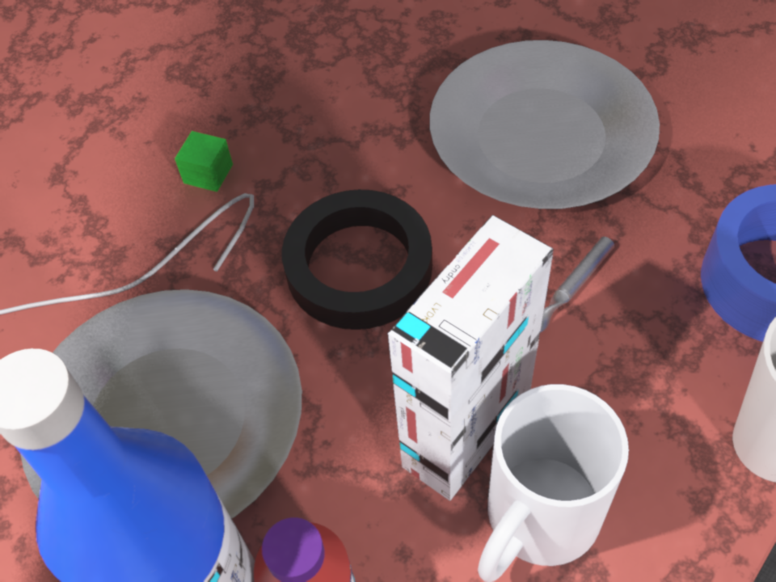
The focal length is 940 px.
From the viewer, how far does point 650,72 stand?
796 mm

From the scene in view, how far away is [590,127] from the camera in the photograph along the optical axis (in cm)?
76.0

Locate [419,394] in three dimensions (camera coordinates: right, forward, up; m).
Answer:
(0.017, 0.500, -0.055)

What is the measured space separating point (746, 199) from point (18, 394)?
51.8 cm

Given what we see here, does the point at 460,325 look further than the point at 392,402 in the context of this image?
No

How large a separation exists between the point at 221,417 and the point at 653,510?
0.943ft

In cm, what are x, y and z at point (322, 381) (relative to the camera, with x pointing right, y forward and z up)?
(-4.6, 65.1, -6.2)

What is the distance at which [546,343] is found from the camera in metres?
0.658

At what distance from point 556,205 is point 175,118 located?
1.087ft

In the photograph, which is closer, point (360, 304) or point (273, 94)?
point (360, 304)

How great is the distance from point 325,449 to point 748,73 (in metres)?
0.478

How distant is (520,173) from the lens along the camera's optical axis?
0.738 m

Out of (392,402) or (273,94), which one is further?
(273,94)

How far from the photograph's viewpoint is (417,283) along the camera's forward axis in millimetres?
663

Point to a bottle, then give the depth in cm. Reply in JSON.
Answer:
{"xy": [301, 554], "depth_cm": 46.7}

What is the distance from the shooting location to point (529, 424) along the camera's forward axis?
55.9 centimetres

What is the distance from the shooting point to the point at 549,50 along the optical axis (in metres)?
0.790

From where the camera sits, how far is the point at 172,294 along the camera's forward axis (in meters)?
0.676
